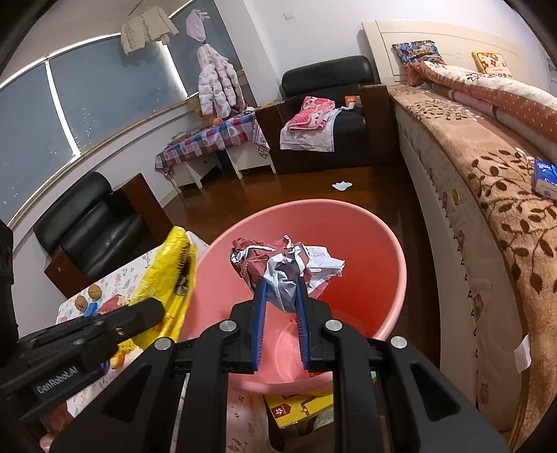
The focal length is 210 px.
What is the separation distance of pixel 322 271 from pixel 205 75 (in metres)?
1.990

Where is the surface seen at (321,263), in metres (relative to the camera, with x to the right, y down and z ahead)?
(0.026, 0.021, 0.130)

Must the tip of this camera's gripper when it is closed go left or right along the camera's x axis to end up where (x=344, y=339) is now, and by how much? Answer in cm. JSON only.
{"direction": "right", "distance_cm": 2.3}

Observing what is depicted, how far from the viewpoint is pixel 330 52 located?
1.366 m

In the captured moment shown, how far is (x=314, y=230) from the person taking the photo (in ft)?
0.916

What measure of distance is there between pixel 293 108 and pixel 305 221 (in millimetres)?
1488

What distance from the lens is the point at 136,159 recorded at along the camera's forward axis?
171.1cm

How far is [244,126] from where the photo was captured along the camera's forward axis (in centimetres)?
145.5

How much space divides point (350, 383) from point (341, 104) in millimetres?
1699

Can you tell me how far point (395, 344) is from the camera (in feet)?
0.209

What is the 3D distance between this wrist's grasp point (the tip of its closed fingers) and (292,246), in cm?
2.8

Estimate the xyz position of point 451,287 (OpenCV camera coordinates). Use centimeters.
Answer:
(40.3, 13.5, 36.9)

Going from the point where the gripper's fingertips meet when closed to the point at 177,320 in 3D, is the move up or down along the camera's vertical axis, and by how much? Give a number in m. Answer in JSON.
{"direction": "down", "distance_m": 0.028}

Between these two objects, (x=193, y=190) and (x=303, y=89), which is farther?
(x=193, y=190)

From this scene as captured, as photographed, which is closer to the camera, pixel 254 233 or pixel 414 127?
pixel 254 233

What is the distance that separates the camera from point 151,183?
1.922 metres

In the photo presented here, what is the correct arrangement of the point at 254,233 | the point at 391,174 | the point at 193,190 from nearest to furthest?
1. the point at 254,233
2. the point at 391,174
3. the point at 193,190

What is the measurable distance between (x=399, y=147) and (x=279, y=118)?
810 millimetres

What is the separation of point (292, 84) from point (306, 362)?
197.0 cm

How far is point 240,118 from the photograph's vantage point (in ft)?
4.702

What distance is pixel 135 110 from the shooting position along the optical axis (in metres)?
1.597

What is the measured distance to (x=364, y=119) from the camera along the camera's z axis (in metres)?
1.103

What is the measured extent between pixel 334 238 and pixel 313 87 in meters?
1.699

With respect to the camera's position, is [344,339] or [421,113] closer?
[344,339]

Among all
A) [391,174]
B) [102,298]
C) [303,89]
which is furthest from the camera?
[303,89]

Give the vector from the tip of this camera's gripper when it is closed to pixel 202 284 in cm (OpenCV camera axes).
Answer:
(-9.0, 2.6, 10.0)

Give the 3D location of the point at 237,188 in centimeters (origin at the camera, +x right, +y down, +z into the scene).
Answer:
(-35.0, -34.1, 174.4)
